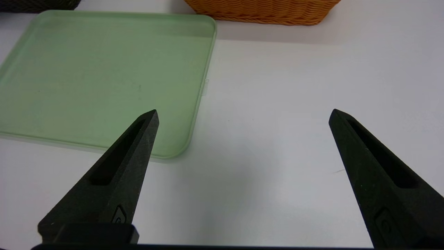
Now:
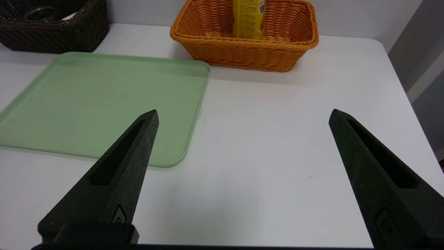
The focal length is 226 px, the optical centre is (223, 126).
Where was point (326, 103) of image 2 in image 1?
[366, 68]
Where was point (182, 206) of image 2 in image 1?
[188, 204]
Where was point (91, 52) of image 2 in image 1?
[72, 9]
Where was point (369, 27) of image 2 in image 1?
out of view
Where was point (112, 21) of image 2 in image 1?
out of view
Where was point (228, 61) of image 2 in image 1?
[239, 14]
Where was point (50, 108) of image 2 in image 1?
[35, 86]
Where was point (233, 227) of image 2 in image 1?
[245, 231]
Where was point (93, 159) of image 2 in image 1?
[87, 148]
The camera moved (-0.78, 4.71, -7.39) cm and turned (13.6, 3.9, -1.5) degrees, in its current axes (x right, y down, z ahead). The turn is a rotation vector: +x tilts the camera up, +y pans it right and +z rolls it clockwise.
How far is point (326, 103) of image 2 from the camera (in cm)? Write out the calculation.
Match in image 1: (366, 68)
Lens distortion: small
Without the rotation = (366, 68) rotated by (-13.6, -3.9, 1.5) degrees = (342, 127)
Parallax in y = 127 - 103 = 24 px
Pixels from centre = 127 - 126 = 1 px
Depth = (focal length * move down - pixels from centre * move ahead) / parallax = (226 * 4.71 - 1 * (-7.39)) / 24 = (1064.46 - (-7.39)) / 24 = 1071.85 / 24 = 44.7 cm
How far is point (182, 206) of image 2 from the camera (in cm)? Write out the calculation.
Match in image 1: (188, 204)
Lens distortion: small
Without the rotation = (188, 204) rotated by (-13.6, -3.9, 1.5) degrees = (164, 271)
Parallax in y = 271 - 206 = 65 px
Pixels from centre = 271 - 126 = 145 px
Depth = (focal length * move down - pixels from centre * move ahead) / parallax = (226 * 4.71 - 145 * (-7.39)) / 65 = (1064.46 - (-1071.55)) / 65 = 2136.01 / 65 = 32.9 cm
